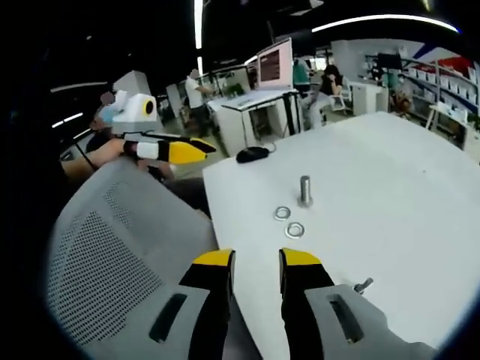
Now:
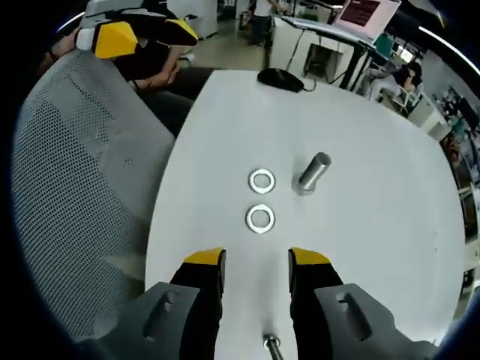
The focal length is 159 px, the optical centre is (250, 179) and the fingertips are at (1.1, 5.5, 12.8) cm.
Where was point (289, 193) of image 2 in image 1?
[300, 210]
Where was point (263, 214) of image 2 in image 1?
[295, 228]
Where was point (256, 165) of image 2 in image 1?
[273, 208]
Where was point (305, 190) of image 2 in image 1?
[308, 202]
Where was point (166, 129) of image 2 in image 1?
[203, 214]
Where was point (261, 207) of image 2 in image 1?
[291, 225]
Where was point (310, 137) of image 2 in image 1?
[292, 175]
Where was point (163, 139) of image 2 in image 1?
[204, 222]
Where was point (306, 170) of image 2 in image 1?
[301, 191]
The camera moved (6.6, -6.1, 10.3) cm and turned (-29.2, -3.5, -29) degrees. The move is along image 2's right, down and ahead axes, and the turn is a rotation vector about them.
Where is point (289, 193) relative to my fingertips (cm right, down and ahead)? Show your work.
Same point in image 1: (300, 210)
Lens distortion: too large to triangulate
Depth ≈ 20.4 cm
Right of the camera = (x − centre x) × depth / focal length = (289 − 250) × 20.4 / 159 = 5.0 cm
Down from the camera = (y − centre y) × depth / focal length = (193 − 179) × 20.4 / 159 = 1.8 cm
From the fingertips = (right, down, depth) − fingertips = (5.0, 1.8, 20.4) − (1.1, 5.5, 12.8) = (3.9, -3.7, 7.6) cm
Between the fingers? no
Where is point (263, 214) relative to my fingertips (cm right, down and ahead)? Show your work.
Same point in image 1: (295, 228)
Lens distortion: too large to triangulate
Depth ≈ 19.0 cm
Right of the camera = (x − centre x) × depth / focal length = (263 − 250) × 19.0 / 159 = 1.6 cm
Down from the camera = (y − centre y) × depth / focal length = (214 − 179) × 19.0 / 159 = 4.2 cm
From the fingertips = (right, down, depth) − fingertips = (1.6, 4.2, 19.0) − (1.1, 5.5, 12.8) = (0.5, -1.3, 6.2) cm
Between the fingers? no
